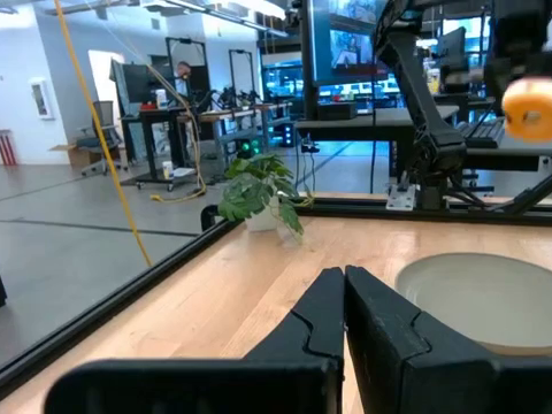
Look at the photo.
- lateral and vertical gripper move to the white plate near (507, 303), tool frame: Right: 22.6 cm and down: 19.5 cm.
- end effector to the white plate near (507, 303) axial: 27.5 cm.
